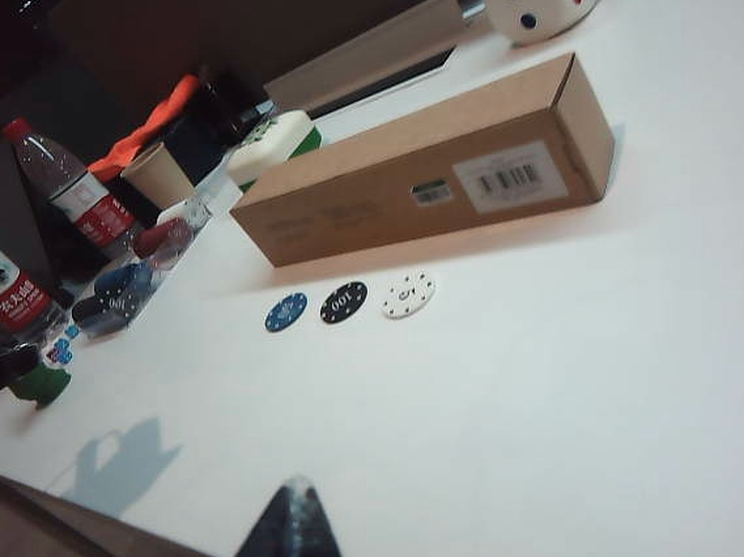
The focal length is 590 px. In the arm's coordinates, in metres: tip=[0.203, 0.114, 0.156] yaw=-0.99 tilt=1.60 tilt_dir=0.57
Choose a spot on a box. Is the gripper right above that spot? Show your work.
Box: pixel (422, 168)
Where the gripper would land: below the picture
Offset right in the picture ≈ 0.007 m
Offset up in the picture ≈ 0.295 m
Picture right, in the arm's axes = (cos(yaw), sin(yaw)) = (cos(-0.99), sin(-0.99)) = (0.549, -0.836)
Picture up, in the arm's axes = (-sin(yaw), cos(yaw)) = (0.836, 0.549)
Move = offset right · picture right + offset up · picture up = 0.007 · (0.549, -0.836) + 0.295 · (0.836, 0.549) = (0.250, 0.156) m
Goal = tip + move = (0.203, 0.114) + (0.250, 0.156) = (0.453, 0.270) m
Distance to move = √(0.250² + 0.156²) = 0.295 m
Lined up (within 0.02 m)? 0.295 ≥ 0.02, so no
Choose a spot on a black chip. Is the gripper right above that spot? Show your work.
Black chip: pixel (345, 302)
Where the gripper would land: below the picture
Offset right in the picture ≈ -0.085 m
Offset up in the picture ≈ 0.279 m
Picture right, in the arm's axes = (cos(yaw), sin(yaw)) = (cos(-0.99), sin(-0.99)) = (0.549, -0.836)
Picture up, in the arm's axes = (-sin(yaw), cos(yaw)) = (0.836, 0.549)
Move = offset right · picture right + offset up · picture up = -0.085 · (0.549, -0.836) + 0.279 · (0.836, 0.549) = (0.187, 0.224) m
Goal = tip + move = (0.203, 0.114) + (0.187, 0.224) = (0.390, 0.338) m
Distance to move = √(0.187² + 0.224²) = 0.292 m
Lined up (within 0.02 m)? 0.292 ≥ 0.02, so no
